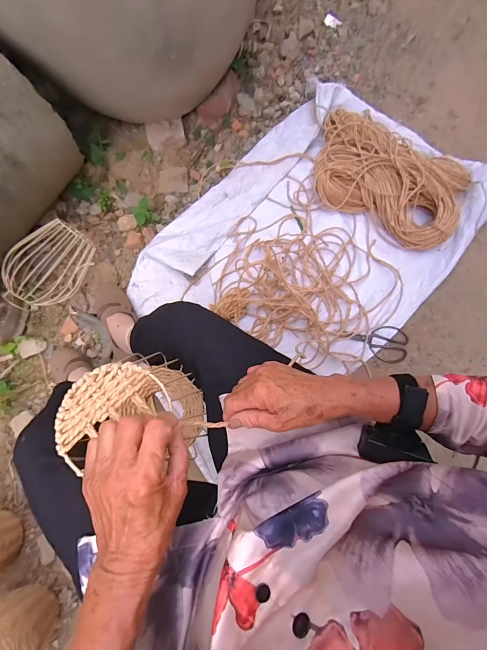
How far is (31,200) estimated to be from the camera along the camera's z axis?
806mm

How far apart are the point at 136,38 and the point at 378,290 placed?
0.853 m

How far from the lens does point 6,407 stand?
84.7cm

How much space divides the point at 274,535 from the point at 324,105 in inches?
47.40

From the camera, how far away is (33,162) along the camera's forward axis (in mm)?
745

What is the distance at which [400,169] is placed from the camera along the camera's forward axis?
0.944 meters

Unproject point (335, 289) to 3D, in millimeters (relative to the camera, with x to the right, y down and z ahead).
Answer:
(271, -106, 923)

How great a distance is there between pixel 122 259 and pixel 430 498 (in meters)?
0.960

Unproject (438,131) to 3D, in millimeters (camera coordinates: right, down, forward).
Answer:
(708, -701, 1117)

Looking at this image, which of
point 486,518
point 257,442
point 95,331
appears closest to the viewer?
point 486,518

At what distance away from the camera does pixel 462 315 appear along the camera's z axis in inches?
36.00

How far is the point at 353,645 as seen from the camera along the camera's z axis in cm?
17.9

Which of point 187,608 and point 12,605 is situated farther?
point 12,605

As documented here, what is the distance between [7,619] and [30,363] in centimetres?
55.3

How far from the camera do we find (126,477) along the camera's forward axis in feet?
0.860

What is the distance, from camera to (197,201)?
3.217 ft

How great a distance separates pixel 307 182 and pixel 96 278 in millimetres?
729

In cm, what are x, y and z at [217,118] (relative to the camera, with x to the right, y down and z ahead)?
(-9.0, -71.2, 107.1)

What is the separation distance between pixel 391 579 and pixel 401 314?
818 mm

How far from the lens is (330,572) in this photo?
216 mm

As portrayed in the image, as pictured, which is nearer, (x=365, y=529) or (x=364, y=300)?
(x=365, y=529)

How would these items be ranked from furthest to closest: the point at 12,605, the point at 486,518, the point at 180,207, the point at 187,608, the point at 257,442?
1. the point at 180,207
2. the point at 12,605
3. the point at 257,442
4. the point at 187,608
5. the point at 486,518

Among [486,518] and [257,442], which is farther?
[257,442]
